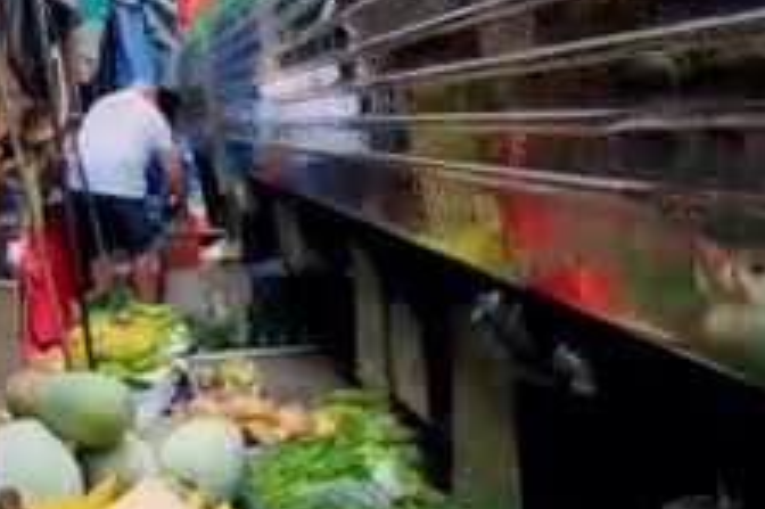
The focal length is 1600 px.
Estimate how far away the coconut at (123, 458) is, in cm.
269.3
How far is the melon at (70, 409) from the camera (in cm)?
267.8
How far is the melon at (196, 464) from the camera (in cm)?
263.7
